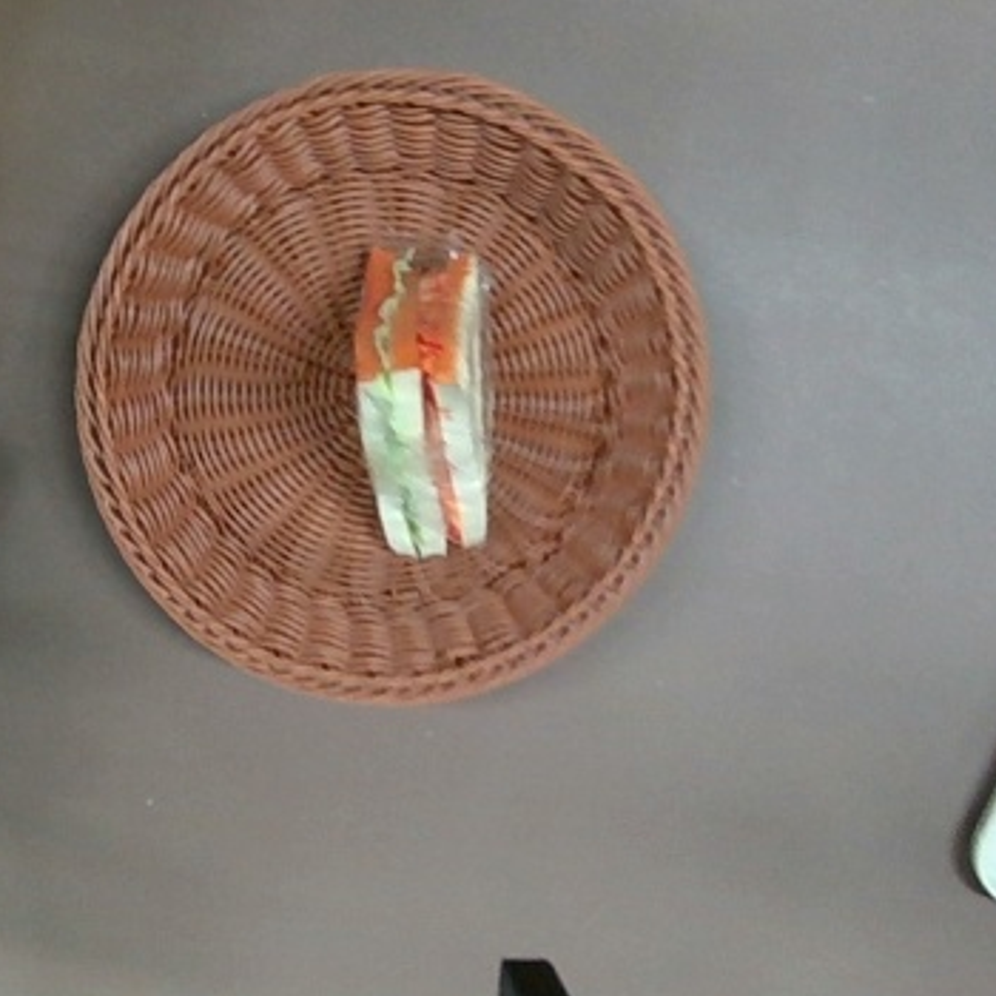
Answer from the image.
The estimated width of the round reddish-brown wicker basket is 11 inches.
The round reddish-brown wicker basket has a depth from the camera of 22 inches.
